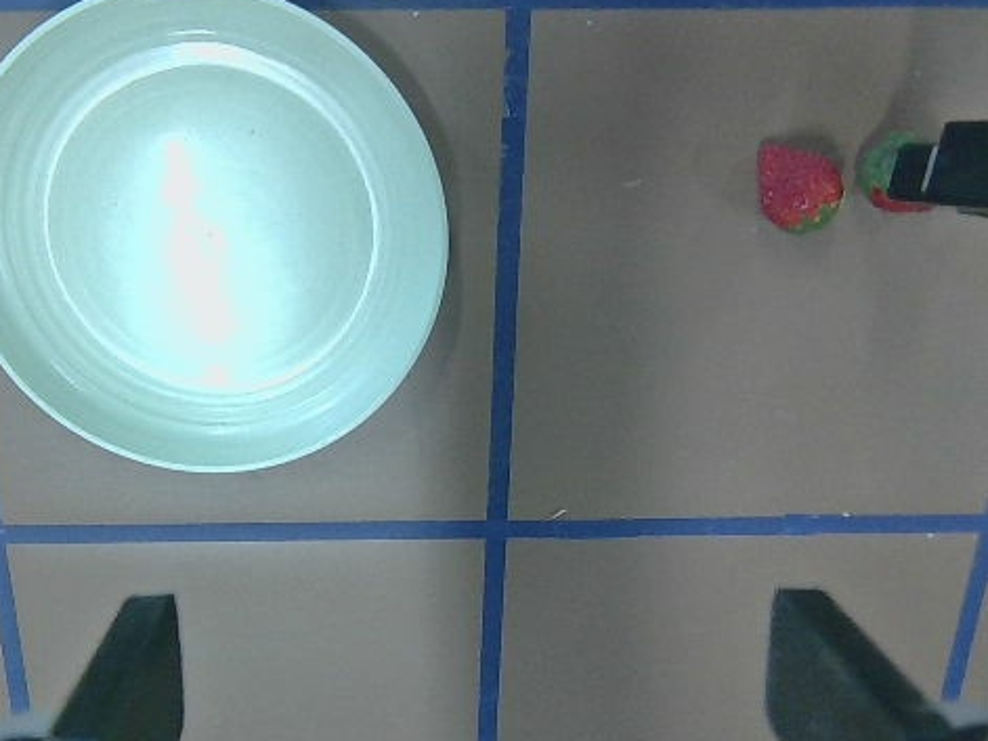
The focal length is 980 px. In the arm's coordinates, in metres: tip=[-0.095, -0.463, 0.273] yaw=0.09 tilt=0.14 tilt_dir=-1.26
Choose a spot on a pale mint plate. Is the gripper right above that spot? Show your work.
Pale mint plate: pixel (198, 208)
Going straight down, the gripper lands at: (424, 257)
Gap right in the image ≈ -0.093 m
Gap up in the image ≈ 0.019 m
Image right, in the arm's axes = (cos(yaw), sin(yaw)) = (cos(0.09), sin(0.09)) = (0.996, 0.090)
Image up, in the arm's axes = (-sin(yaw), cos(yaw)) = (-0.090, 0.996)
Move = gap right · image right + gap up · image up = -0.093 · (0.996, 0.090) + 0.019 · (-0.090, 0.996) = (-0.094, 0.011) m
Goal = tip + move = (-0.095, -0.463) + (-0.094, 0.011) = (-0.189, -0.452) m
Distance to move = √((-0.094)² + 0.011²) = 0.095 m
Lined up (within 0.02 m)? 0.095 ≥ 0.02, so no
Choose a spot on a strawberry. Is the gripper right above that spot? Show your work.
Strawberry: pixel (798, 181)
Going straight down, the gripper lands at: (424, 257)
Gap right in the image ≈ 0.147 m
Gap up in the image ≈ 0.029 m
Image right, in the arm's axes = (cos(yaw), sin(yaw)) = (cos(0.09), sin(0.09)) = (0.996, 0.090)
Image up, in the arm's axes = (-sin(yaw), cos(yaw)) = (-0.090, 0.996)
Move = gap right · image right + gap up · image up = 0.147 · (0.996, 0.090) + 0.029 · (-0.090, 0.996) = (0.144, 0.042) m
Goal = tip + move = (-0.095, -0.463) + (0.144, 0.042) = (0.049, -0.421) m
Distance to move = √(0.144² + 0.042²) = 0.150 m
Lined up (within 0.02 m)? 0.150 ≥ 0.02, so no
